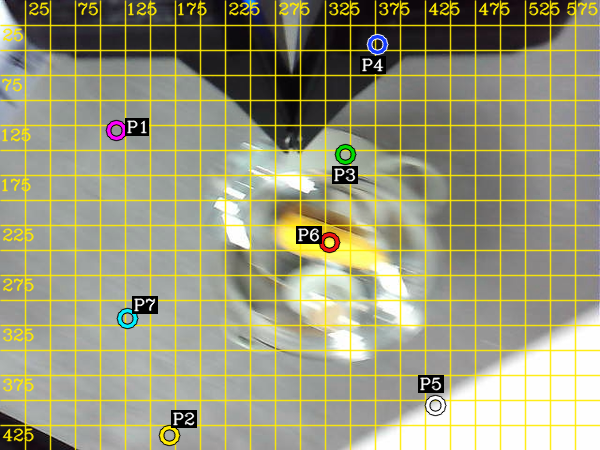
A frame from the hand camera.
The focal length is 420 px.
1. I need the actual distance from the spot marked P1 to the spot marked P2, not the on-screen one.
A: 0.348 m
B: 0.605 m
B
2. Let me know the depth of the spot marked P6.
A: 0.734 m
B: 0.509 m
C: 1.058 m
B
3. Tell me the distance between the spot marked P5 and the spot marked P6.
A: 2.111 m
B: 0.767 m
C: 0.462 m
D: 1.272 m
C
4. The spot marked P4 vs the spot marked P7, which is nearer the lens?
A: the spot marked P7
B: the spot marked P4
B
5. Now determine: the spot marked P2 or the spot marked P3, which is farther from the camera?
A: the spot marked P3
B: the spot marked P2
B
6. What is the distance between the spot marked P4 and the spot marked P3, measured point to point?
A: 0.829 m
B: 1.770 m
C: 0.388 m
C
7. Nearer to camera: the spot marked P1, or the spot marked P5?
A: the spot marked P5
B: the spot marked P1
B
